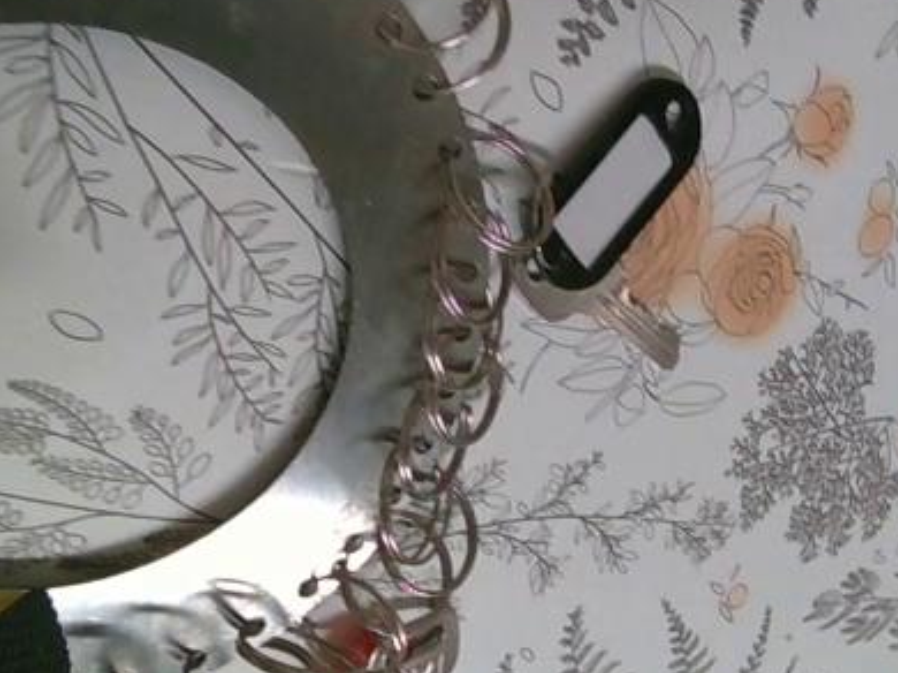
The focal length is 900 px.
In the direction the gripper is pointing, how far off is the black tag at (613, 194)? About 97 mm along the axis.
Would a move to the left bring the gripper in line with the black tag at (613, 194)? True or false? false
